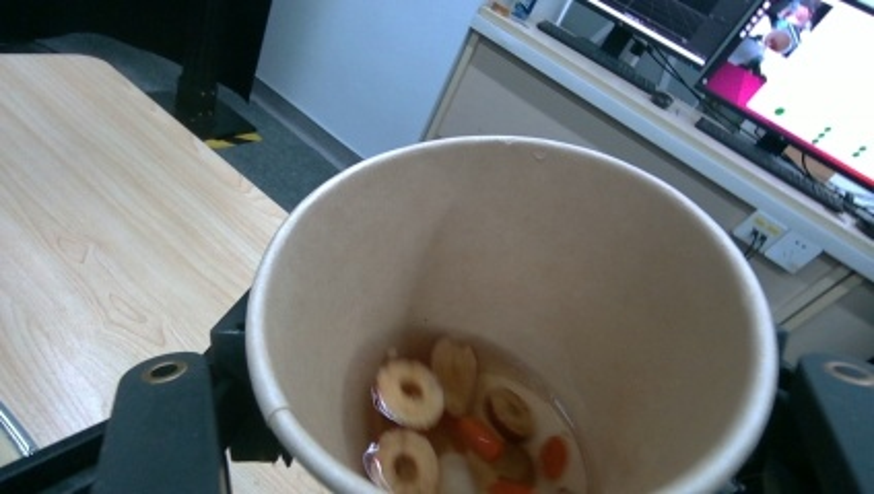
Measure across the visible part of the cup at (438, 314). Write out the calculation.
True size ≈ 7.7 cm
Edges: (248, 314), (769, 314)
Apparent size = 769 − 248 = 521 px
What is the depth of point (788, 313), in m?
1.179
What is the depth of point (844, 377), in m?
0.060
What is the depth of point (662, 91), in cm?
132.4
